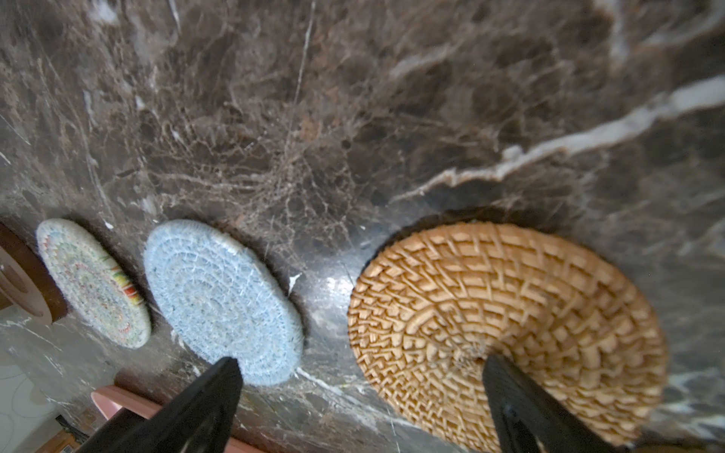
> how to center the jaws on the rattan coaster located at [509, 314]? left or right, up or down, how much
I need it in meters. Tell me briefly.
0.049 meters right and 0.025 meters up should do it.
